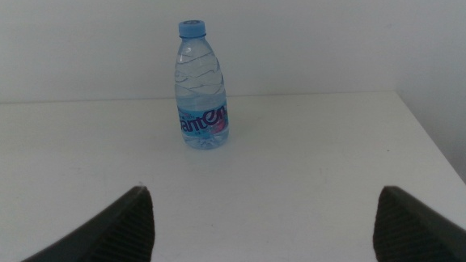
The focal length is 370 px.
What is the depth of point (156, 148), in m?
0.509
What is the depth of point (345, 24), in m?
0.597
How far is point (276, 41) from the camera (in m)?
0.617
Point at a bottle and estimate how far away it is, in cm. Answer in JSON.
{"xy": [199, 78], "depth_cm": 45.3}
